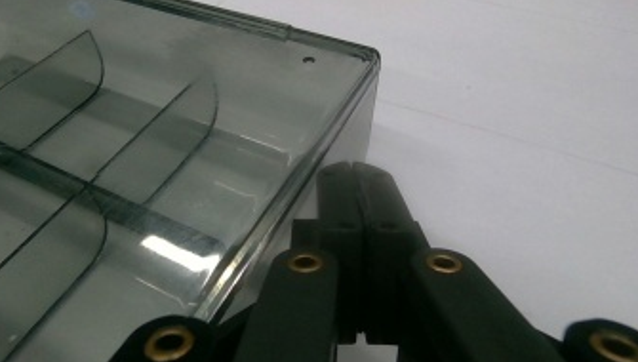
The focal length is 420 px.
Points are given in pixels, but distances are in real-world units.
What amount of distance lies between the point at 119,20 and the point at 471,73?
5.82 inches

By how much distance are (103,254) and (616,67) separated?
0.231 meters

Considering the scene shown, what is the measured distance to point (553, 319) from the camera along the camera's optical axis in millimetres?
118

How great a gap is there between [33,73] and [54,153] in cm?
5.6

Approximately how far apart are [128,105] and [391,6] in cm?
14.6

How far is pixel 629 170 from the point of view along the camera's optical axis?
155mm

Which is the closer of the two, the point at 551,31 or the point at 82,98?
the point at 82,98

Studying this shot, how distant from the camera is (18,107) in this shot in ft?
0.567

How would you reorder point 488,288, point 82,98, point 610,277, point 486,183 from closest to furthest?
point 488,288, point 610,277, point 486,183, point 82,98

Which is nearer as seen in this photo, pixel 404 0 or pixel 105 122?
pixel 105 122

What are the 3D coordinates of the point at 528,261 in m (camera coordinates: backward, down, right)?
(-0.130, 0.026, 0.066)

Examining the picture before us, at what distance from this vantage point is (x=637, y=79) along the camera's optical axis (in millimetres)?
189

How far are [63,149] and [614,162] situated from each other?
211mm

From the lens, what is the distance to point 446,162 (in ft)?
0.512

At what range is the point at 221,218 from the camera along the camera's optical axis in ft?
0.457

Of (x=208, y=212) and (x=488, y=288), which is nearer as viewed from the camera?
(x=488, y=288)

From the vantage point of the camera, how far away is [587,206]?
14.3 centimetres

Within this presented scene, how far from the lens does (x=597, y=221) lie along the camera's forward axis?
0.140 meters

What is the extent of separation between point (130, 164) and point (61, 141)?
3.3 centimetres

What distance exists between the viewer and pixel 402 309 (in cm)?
7.1

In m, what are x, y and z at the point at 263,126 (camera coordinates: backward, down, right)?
(-0.167, -0.022, -0.022)

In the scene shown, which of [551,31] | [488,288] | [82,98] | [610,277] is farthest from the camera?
[551,31]

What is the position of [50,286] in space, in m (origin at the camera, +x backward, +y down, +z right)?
(-0.123, 0.032, -0.081)
